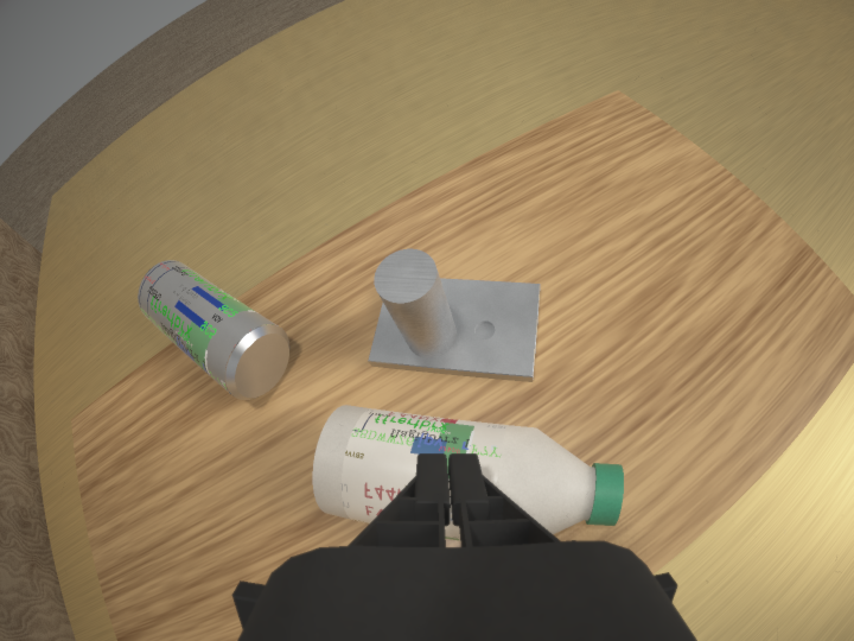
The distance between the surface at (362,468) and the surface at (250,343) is 10.7 centimetres.
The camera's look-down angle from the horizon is 60 degrees.
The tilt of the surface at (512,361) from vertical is 90 degrees.
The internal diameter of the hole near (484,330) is 1.2 centimetres.
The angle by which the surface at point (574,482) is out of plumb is 58 degrees.
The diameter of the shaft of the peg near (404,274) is 3.1 centimetres.
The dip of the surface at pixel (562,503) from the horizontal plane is 37 degrees.
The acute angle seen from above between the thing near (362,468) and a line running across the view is 10 degrees.
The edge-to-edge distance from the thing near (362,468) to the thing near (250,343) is 6.8 centimetres.
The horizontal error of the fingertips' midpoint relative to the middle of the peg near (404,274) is 9.4 centimetres.
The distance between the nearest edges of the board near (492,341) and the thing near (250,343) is 5.4 centimetres.
